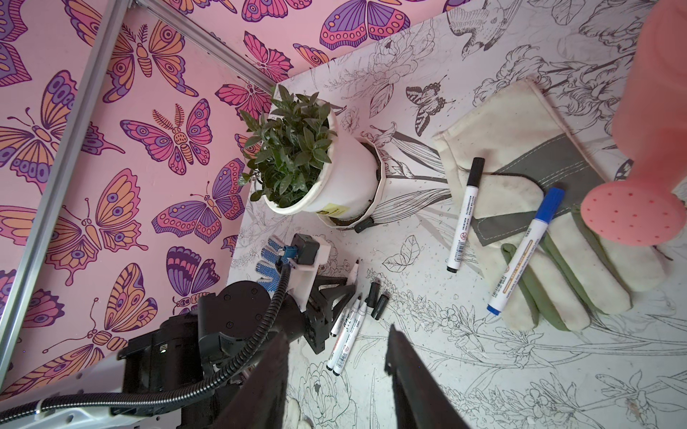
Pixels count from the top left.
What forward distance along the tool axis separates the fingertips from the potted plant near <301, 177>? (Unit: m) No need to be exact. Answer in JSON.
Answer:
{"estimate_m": 0.21}
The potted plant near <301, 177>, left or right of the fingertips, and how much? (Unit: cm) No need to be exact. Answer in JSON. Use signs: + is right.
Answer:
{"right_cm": -4}
